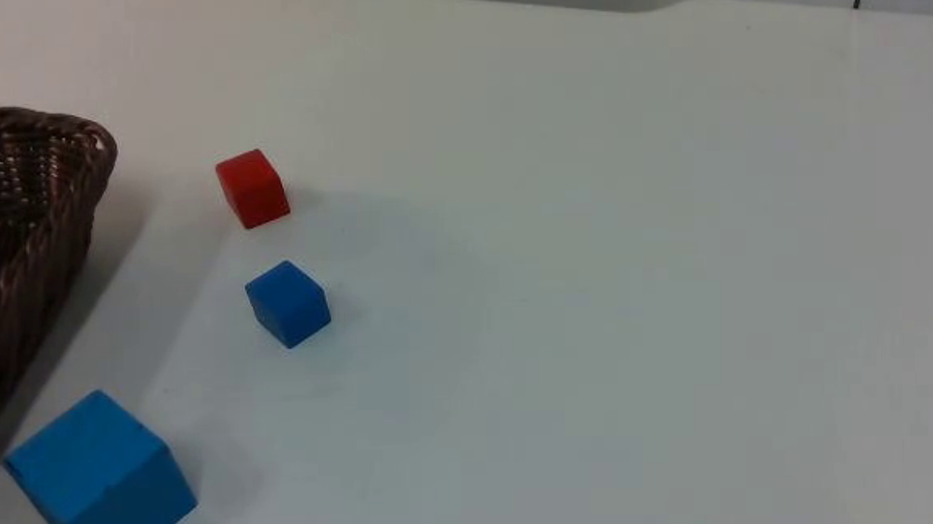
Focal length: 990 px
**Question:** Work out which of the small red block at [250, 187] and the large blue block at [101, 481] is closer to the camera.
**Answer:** The large blue block is closest.

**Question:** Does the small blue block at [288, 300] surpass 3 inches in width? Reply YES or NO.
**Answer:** NO

